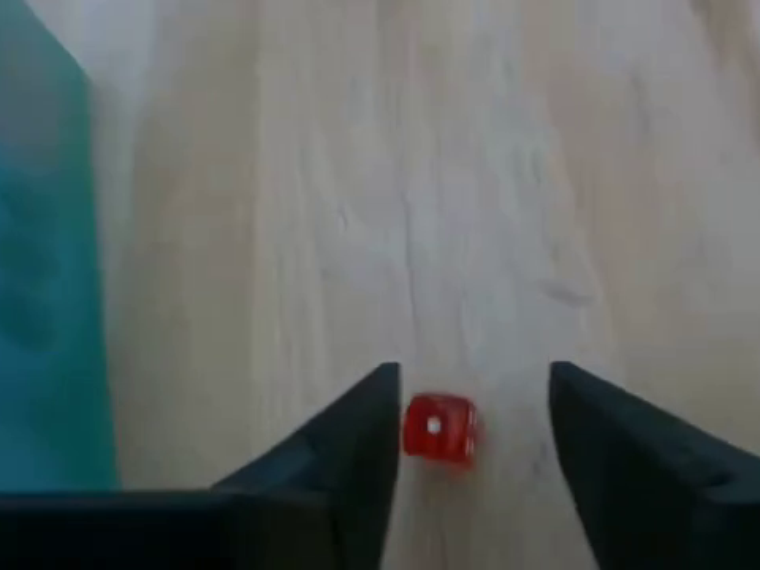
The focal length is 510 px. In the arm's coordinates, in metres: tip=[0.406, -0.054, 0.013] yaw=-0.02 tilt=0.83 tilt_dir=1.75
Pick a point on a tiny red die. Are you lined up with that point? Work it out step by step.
Tiny red die: at (439, 431)
Going straight down, the gripper lands at: (480, 393)
Error right in the picture ≈ -0.009 m
Error up in the picture ≈ -0.010 m
Picture right, in the arm's axes = (cos(yaw), sin(yaw)) = (cos(-0.02), sin(-0.02)) = (1.000, -0.020)
Picture up, in the arm's axes = (-sin(yaw), cos(yaw)) = (0.020, 1.000)
Move = error right × picture right + error up × picture up = -0.009 × (1.000, -0.020) + (-0.010) × (0.020, 1.000) = (-0.009, -0.010) m
Target = tip + move = (0.406, -0.054) + (-0.009, -0.010) = (0.397, -0.064) m
Length of the move = √((-0.009)² + (-0.010)²) = 0.013 m
Lined up (within 0.02 m)? 0.013 < 0.02, so yes
